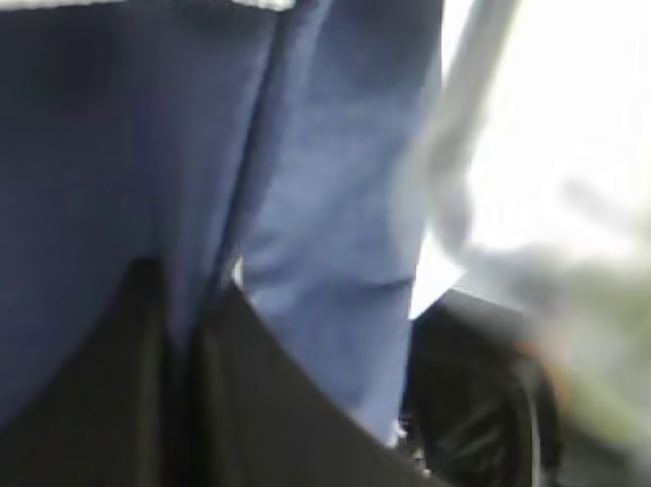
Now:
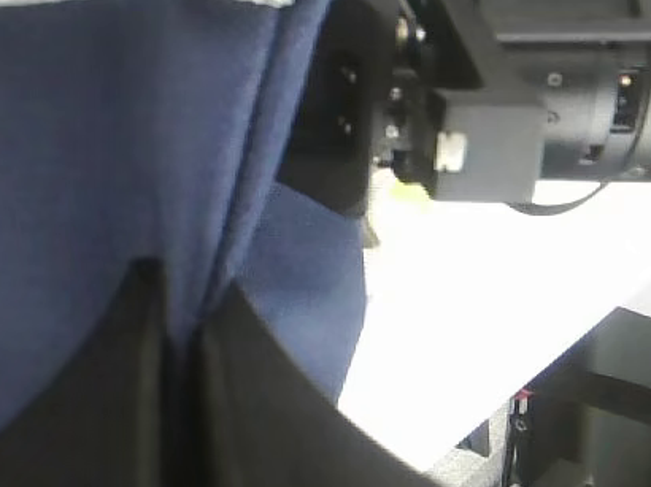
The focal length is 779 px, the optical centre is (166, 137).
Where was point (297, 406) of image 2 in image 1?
on the gripper
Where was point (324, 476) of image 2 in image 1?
on the gripper
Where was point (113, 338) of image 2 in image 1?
on the gripper
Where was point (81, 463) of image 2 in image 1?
on the gripper
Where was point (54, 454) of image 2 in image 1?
on the gripper
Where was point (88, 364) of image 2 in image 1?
on the gripper
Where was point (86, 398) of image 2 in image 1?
on the gripper
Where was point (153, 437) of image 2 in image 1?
on the gripper
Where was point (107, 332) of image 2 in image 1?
on the gripper
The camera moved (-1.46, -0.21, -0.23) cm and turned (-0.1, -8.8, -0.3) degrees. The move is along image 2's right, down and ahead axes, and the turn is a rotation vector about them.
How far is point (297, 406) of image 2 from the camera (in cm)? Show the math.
In image 1: it moves with the camera, so can't triangulate
Depth ~ 7.8 cm
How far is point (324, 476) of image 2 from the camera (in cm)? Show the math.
In image 1: it moves with the camera, so can't triangulate
Depth ~ 6.5 cm
